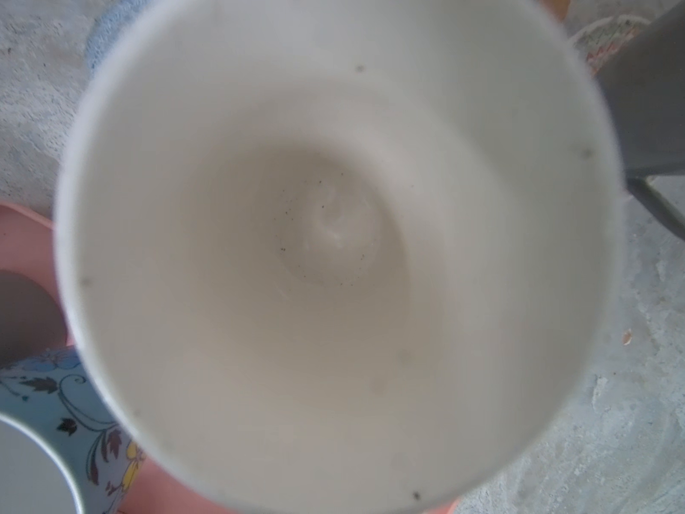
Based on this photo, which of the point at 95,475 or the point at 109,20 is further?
the point at 109,20

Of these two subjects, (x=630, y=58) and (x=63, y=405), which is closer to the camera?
(x=63, y=405)

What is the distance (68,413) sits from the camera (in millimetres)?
97

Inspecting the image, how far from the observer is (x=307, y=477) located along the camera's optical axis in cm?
5.0

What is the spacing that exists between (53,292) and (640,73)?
1.152ft

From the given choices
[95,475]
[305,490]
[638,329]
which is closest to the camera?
[305,490]

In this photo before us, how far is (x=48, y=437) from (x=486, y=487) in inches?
11.11

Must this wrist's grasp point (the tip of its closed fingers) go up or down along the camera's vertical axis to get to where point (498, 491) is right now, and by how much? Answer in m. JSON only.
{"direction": "down", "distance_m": 0.119}

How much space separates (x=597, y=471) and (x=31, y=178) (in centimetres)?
46.2

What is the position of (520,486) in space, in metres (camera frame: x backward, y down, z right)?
(-0.233, 0.172, 0.142)

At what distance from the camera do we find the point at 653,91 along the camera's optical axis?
148 mm

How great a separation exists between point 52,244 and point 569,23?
0.360m

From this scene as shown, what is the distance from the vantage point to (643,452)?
0.795ft

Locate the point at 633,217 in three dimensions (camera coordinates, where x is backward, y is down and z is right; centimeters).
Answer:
(-22.5, -2.5, 20.4)

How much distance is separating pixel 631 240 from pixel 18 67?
42.1 cm

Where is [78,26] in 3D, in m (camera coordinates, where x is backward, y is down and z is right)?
(-0.173, -0.132, -0.162)

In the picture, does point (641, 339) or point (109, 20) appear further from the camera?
point (641, 339)

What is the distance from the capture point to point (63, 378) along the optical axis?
0.354 ft

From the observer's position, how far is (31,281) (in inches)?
6.88

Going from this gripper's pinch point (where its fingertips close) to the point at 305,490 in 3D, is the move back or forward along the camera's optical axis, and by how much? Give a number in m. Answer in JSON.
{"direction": "back", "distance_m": 0.042}

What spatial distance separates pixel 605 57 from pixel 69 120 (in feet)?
1.116

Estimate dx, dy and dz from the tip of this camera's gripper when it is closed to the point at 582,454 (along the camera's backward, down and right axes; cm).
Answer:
(-14.6, 9.0, 19.8)

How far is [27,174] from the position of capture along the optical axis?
0.174 meters

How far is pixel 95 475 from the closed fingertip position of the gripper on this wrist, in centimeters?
8.6

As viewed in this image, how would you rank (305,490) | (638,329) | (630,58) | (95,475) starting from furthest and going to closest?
(638,329)
(630,58)
(95,475)
(305,490)

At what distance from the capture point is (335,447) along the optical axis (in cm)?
5.6

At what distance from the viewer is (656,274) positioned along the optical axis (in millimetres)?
230
